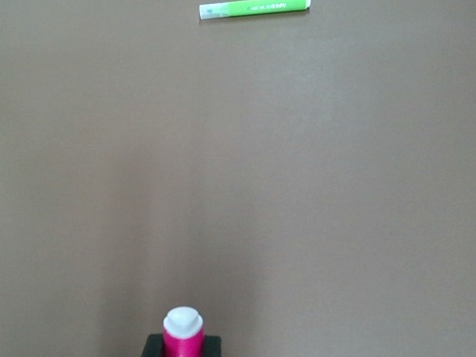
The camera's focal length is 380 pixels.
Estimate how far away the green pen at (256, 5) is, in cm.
45.5
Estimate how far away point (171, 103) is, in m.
0.421
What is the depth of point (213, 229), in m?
0.359
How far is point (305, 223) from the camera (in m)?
0.350
